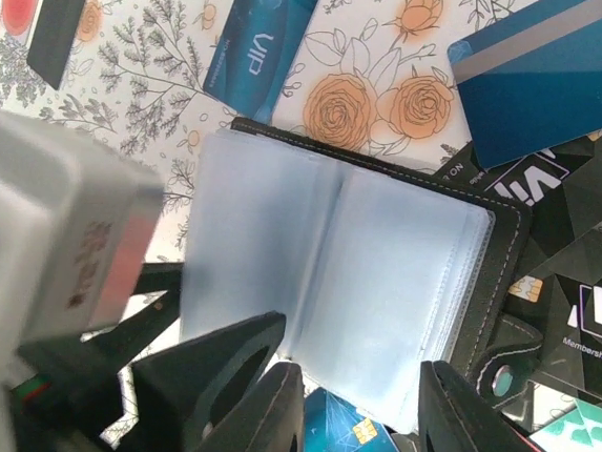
nearer the camera? the spot at (563, 119) or the spot at (395, 448)
Reply in plain English.
Looking at the spot at (563, 119) and the spot at (395, 448), what sits nearer the lens is the spot at (563, 119).

nearer the camera? the spot at (24, 3) or the spot at (112, 21)
Reply in plain English.
Looking at the spot at (24, 3) and the spot at (112, 21), what sits nearer the lens is the spot at (112, 21).

nearer the camera? the spot at (313, 285) or the spot at (169, 405)
Reply in plain English.
Looking at the spot at (313, 285) and the spot at (169, 405), what sits nearer the lens is the spot at (169, 405).

What is the true 3D distance from the spot at (169, 405) to the spot at (395, 448), in m? Roughly is fine. Reply in plain English.
A string stretched from the spot at (169, 405) to the spot at (395, 448) would measure 0.11 m.

Next, the distance between the spot at (24, 3) and the spot at (525, 32). [m] Roughly is fine. Reply in plain English.
A string stretched from the spot at (24, 3) to the spot at (525, 32) would measure 0.38 m.

Can you tell how far the spot at (525, 32) is from the camera, in m? Roughly is fine. Reply in plain English.
In this image, the depth of the spot at (525, 32) is roughly 0.16 m.

how far the spot at (563, 119) from the spot at (112, 21)
[m] Roughly is fine. Reply in plain English.
Measured in 3D, the distance from the spot at (563, 119) to the spot at (112, 21) is 0.29 m.

